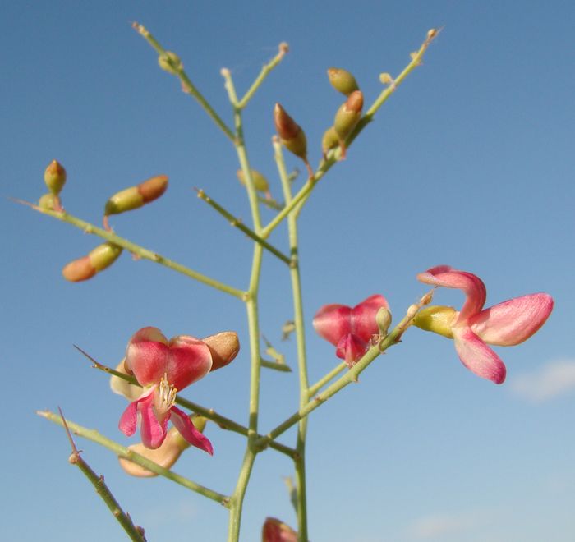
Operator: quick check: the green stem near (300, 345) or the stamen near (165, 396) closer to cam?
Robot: stamen
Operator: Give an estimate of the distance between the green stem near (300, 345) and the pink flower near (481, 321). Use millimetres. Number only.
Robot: 22
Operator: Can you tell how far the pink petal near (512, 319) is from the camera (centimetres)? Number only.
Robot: 8.3
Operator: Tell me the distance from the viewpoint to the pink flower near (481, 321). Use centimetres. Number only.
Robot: 8.5
